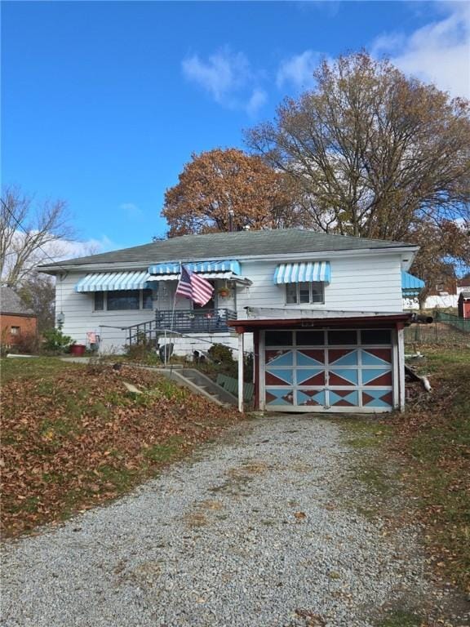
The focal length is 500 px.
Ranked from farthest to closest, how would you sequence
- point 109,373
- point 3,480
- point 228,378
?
1. point 228,378
2. point 109,373
3. point 3,480

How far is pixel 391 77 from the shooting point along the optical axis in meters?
29.0

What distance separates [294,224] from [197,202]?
7.12 m

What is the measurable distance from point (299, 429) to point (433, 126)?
24.1m

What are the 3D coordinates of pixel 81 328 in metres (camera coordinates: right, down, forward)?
(-6.07, 0.60, 19.70)

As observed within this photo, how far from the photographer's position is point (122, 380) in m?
11.3

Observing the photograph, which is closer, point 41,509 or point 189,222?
point 41,509

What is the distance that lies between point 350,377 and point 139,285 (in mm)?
8690

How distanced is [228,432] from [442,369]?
763 cm

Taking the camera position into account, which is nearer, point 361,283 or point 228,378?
point 228,378

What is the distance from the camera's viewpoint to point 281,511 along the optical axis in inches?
222

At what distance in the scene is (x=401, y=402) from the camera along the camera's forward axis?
12062 millimetres

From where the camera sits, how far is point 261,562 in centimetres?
436

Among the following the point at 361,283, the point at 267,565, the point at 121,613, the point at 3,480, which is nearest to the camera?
the point at 121,613

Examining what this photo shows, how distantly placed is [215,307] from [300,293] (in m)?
3.19

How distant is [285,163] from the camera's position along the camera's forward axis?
108 ft

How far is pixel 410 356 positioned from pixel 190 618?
49.2ft

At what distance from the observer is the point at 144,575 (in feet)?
13.7

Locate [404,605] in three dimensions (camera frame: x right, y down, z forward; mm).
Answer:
(1235, 2128, 3641)

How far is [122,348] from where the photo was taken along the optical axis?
18.7m

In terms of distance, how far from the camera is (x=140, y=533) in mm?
5121

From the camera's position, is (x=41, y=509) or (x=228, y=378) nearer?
(x=41, y=509)

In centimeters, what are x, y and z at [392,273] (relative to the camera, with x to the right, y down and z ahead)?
(536, -138, 1703)
